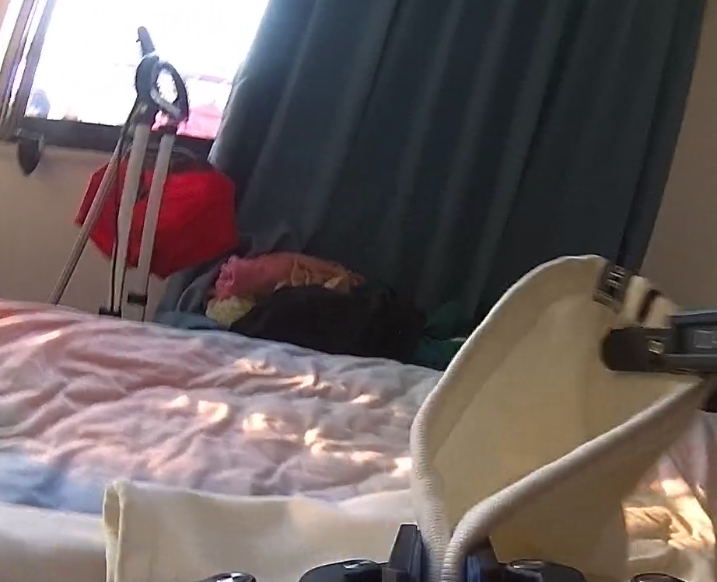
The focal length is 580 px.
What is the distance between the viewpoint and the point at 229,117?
63.27 inches

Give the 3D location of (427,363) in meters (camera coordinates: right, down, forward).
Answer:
(0.163, 0.171, 1.370)

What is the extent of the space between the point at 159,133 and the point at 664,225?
5.856 ft

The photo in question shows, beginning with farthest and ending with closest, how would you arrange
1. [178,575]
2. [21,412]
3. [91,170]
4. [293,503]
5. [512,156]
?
[512,156]
[91,170]
[21,412]
[293,503]
[178,575]

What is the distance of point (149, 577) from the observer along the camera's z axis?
244 mm

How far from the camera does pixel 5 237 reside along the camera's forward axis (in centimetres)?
155.8

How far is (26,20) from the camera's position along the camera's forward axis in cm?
156.0

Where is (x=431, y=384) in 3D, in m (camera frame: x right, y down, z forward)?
(0.097, 0.125, 0.773)

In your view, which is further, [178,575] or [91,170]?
[91,170]

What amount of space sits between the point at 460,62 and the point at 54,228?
1.35 meters

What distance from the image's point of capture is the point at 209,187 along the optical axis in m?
1.39

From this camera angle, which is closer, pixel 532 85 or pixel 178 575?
pixel 178 575

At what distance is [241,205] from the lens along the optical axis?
5.424 feet

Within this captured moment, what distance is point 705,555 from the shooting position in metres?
0.44

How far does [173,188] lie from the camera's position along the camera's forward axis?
4.464 feet

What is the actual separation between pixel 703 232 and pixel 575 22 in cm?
89.8

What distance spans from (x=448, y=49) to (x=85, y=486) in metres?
1.73
